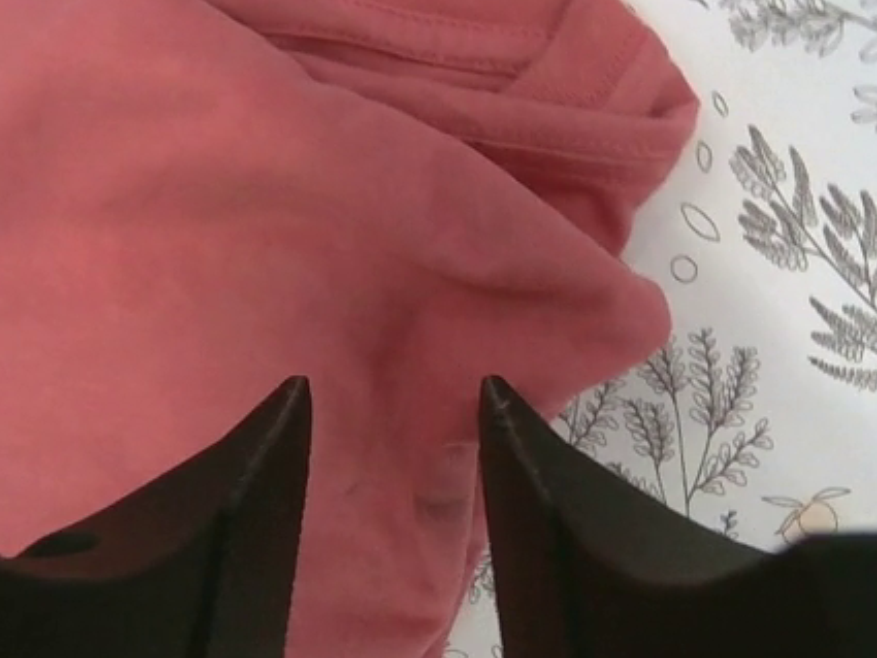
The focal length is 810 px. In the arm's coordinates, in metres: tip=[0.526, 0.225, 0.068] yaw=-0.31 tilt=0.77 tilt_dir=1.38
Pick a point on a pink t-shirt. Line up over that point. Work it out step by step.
Pink t-shirt: at (118, 147)
Where the gripper would land: (407, 368)
Error right in the picture ≈ -0.057 m
Error up in the picture ≈ 0.046 m
Picture right, in the arm's axes = (cos(yaw), sin(yaw)) = (cos(-0.31), sin(-0.31)) = (0.952, -0.305)
Picture up, in the arm's axes = (-sin(yaw), cos(yaw)) = (0.305, 0.952)
Move = error right × picture right + error up × picture up = -0.057 × (0.952, -0.305) + 0.046 × (0.305, 0.952) = (-0.040, 0.061) m
Target = tip + move = (0.526, 0.225) + (-0.040, 0.061) = (0.486, 0.286) m
Length of the move = √((-0.040)² + 0.061²) = 0.073 m
Lined up before moving (within 0.02 m)? 0.073 ≥ 0.02, so no
